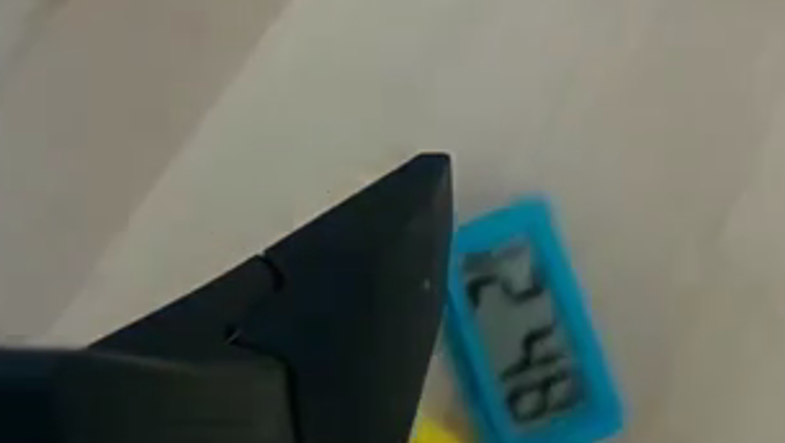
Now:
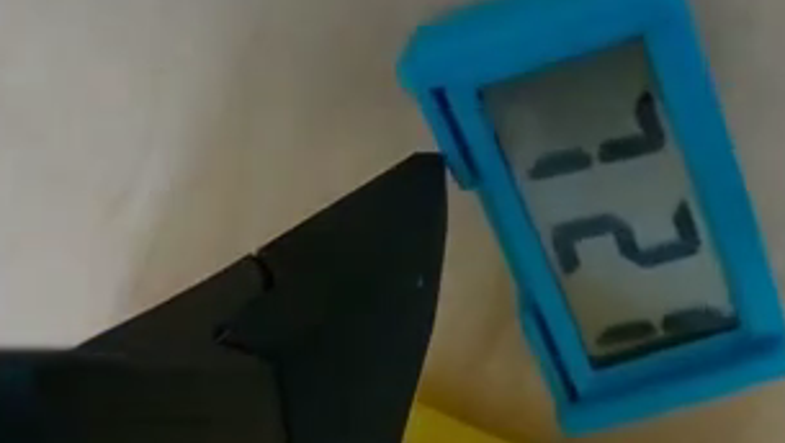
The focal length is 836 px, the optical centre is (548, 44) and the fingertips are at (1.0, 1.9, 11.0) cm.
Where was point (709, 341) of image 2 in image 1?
[574, 409]
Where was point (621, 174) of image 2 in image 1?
[521, 312]
